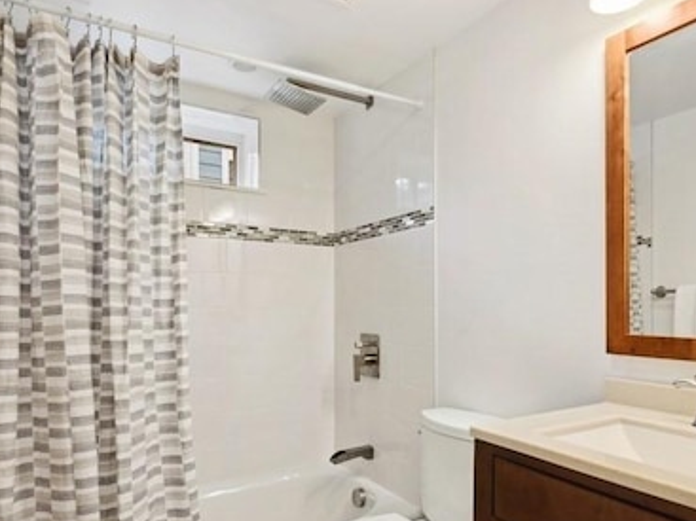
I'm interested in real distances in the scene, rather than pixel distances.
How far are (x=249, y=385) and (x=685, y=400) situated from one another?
1.85 m

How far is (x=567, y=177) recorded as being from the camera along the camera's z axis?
1471 millimetres

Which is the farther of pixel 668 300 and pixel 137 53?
pixel 137 53

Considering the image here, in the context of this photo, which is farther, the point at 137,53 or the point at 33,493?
the point at 137,53

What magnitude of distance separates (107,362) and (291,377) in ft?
3.87

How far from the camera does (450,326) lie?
6.19 ft

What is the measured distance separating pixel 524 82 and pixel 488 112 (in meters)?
0.17

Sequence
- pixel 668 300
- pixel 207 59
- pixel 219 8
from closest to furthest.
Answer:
1. pixel 668 300
2. pixel 219 8
3. pixel 207 59

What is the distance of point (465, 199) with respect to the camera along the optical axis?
6.08 feet

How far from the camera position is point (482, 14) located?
1.83 m

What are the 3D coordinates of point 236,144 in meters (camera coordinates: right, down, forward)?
(-0.54, -0.56, 2.58)

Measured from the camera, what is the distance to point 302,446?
8.24ft

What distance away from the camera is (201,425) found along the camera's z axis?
2.27 metres

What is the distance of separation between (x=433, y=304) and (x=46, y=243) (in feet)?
4.28

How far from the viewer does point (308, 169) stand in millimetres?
2683

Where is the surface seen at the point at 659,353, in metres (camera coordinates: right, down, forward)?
(0.77, 0.23, 1.18)

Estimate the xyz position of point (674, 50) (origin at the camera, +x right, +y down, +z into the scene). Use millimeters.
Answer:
(819, -520, 1262)

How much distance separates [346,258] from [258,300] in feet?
1.61

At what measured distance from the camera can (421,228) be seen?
2.06m

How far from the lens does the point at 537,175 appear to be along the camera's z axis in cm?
158

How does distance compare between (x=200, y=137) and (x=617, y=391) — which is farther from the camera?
(x=200, y=137)

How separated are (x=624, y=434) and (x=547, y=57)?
114cm

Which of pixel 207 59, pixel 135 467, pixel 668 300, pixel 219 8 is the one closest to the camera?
pixel 668 300
